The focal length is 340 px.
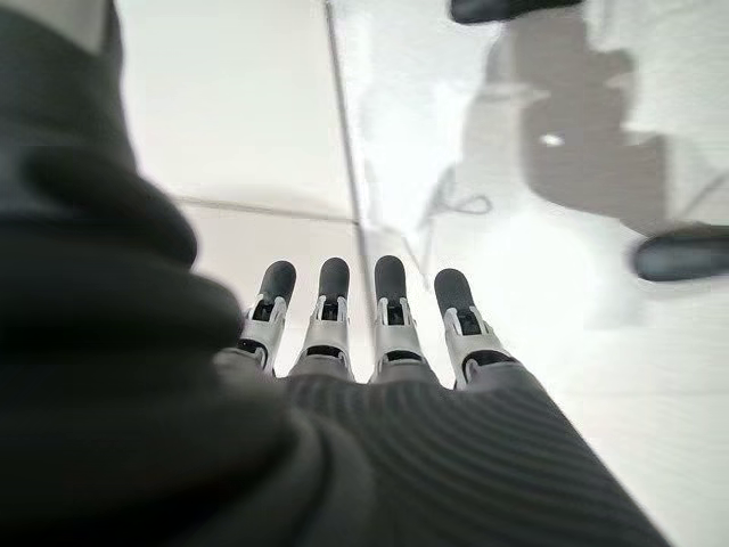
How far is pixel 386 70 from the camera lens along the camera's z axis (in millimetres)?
485

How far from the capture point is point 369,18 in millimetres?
485

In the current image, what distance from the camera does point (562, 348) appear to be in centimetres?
43.9

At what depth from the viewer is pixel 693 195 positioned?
37.4 cm

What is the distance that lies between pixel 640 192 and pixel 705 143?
3.23 inches

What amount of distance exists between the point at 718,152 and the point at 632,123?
94 mm

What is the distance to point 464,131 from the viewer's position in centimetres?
45.8

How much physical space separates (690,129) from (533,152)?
16.4 centimetres

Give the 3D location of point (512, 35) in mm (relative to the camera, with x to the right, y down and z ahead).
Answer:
(228, -311, 431)

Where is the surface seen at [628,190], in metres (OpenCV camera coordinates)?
(0.352, -0.103, 0.400)

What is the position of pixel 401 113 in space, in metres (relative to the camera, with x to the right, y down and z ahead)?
(0.095, -0.234, 0.482)

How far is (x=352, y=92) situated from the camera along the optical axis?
19.74 inches

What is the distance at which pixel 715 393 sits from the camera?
379 millimetres

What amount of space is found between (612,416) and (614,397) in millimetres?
26

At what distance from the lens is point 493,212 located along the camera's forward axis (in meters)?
0.454

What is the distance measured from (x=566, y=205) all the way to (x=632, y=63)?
7.04 inches

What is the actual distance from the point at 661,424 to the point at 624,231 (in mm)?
244

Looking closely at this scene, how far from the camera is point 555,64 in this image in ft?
1.367
